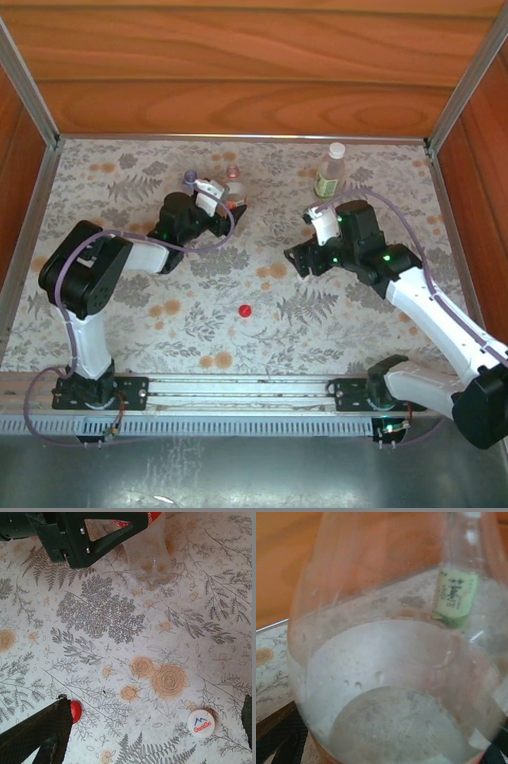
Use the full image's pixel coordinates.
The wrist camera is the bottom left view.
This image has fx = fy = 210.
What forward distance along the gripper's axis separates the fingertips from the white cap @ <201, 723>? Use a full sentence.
The approach-axis offset between the TCP and the white cap @ <201, 723> is 3.7 inches.
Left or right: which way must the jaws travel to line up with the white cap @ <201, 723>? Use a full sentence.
To line up with the white cap @ <201, 723>, the gripper must shift right.
